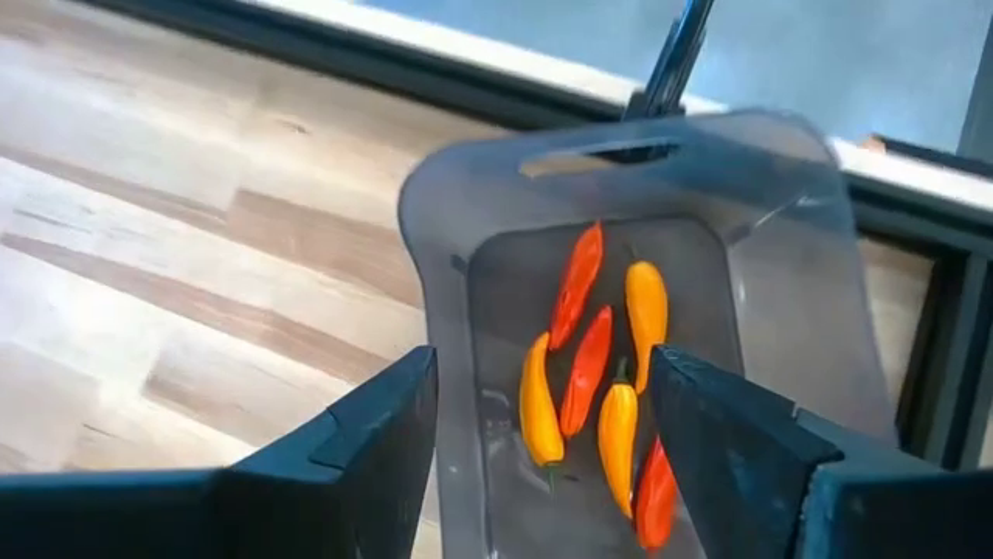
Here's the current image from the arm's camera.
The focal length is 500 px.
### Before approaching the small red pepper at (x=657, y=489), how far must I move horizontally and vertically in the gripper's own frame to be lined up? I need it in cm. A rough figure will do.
Aligning the claw with the small red pepper at (x=657, y=489) in the tool frame takes 5 cm right and 10 cm down.

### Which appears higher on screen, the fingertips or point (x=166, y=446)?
The fingertips are higher in the image.

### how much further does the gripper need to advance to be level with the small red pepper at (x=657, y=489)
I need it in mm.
Ignoring sideways offset, the small red pepper at (x=657, y=489) is ahead of the fingertips along the gripper's pointing direction by 66 mm.

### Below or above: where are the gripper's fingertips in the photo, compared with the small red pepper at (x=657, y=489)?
The gripper's fingertips appear above the small red pepper at (x=657, y=489) in the photo.

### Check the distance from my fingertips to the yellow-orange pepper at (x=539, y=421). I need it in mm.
From the fingertips, the distance to the yellow-orange pepper at (x=539, y=421) comes to 111 mm.

